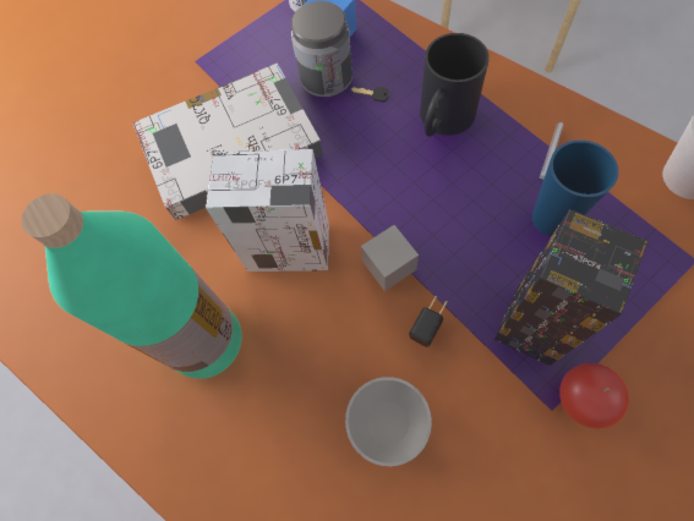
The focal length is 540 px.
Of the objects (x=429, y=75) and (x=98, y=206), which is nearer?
(x=429, y=75)

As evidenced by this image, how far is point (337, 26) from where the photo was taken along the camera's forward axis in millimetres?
645

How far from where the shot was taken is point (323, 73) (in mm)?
686

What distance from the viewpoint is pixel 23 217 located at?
0.330 m

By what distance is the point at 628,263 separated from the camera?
41.4cm

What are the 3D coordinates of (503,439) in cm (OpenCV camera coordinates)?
(16.1, 18.4, 55.5)

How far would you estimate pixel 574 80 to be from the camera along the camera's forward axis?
183.2 centimetres

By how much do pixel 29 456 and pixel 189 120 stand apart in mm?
1248

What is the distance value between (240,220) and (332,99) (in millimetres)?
291

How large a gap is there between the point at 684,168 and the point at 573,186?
12.5cm

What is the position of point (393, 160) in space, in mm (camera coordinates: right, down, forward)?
(59, -128, 688)

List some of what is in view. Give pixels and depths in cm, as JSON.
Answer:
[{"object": "plug", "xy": [426, 325], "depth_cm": 58.0}, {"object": "book", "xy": [220, 127], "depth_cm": 68.4}, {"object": "box", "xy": [572, 288], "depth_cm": 40.9}]

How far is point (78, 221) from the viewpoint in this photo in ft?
1.113

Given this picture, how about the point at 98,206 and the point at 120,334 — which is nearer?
the point at 120,334

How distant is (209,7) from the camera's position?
0.816 metres

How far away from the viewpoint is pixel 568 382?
1.738 feet

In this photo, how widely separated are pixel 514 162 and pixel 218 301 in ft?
1.315

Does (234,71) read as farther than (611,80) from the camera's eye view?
No
